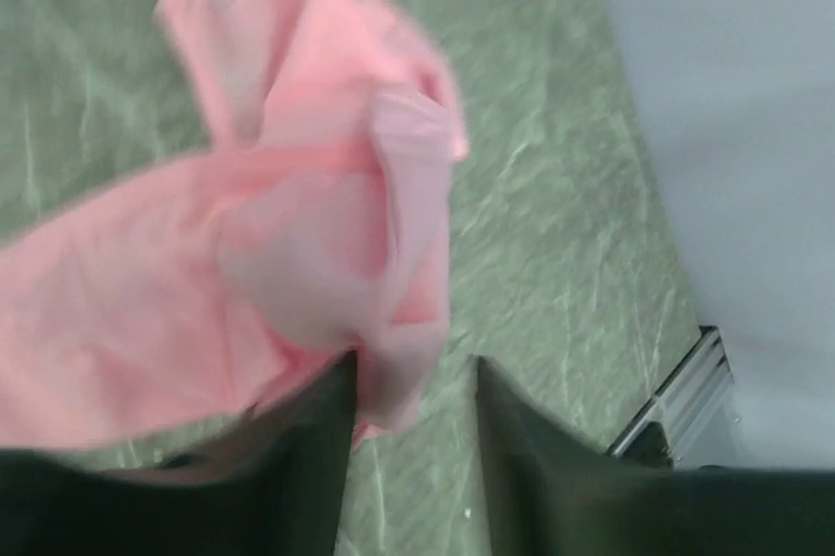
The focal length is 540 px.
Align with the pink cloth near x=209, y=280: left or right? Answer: Left
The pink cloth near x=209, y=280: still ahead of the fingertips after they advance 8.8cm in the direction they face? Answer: Yes
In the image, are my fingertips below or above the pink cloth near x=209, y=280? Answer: Below
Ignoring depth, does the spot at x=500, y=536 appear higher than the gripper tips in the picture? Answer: No
